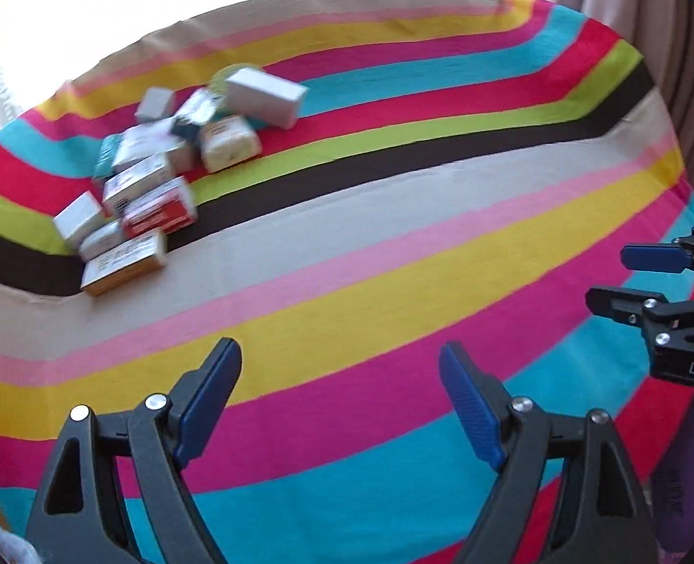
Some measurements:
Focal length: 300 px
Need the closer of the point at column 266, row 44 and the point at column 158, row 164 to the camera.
The point at column 158, row 164
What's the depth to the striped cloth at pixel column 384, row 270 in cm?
About 18.3 centimeters
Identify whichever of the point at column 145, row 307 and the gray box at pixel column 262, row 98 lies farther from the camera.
The gray box at pixel column 262, row 98
